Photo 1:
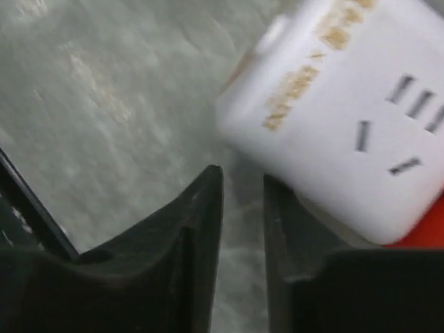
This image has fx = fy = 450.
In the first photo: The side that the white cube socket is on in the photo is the right.
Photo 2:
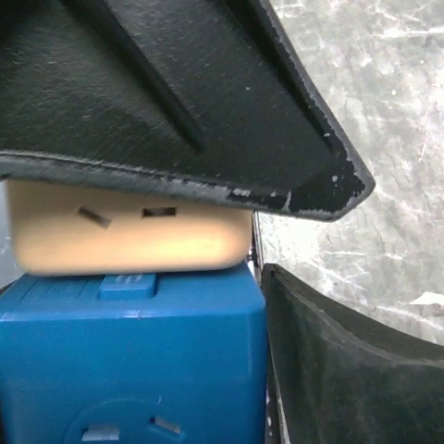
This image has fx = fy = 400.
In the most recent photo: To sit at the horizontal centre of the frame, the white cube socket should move right.
